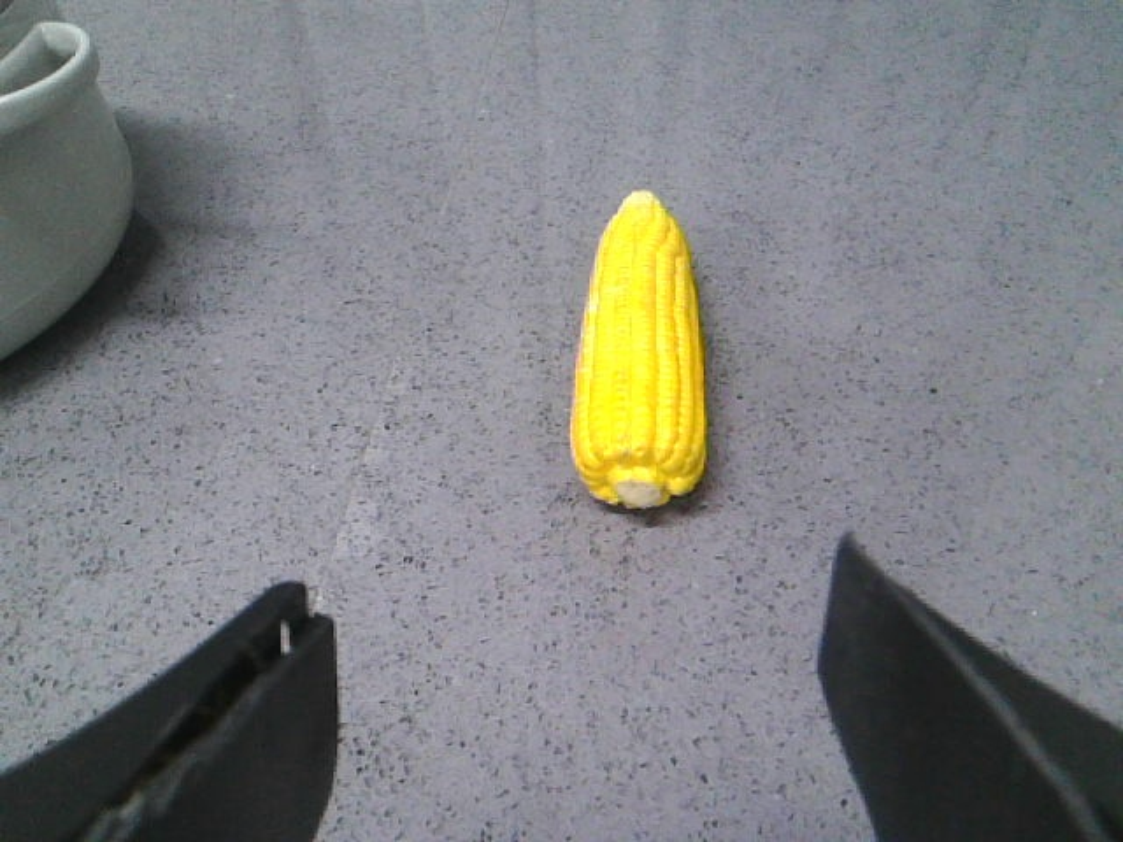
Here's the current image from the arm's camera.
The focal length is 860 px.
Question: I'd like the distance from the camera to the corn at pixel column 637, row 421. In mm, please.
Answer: 308 millimeters

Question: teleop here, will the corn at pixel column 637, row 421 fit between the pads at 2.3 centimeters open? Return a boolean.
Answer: false

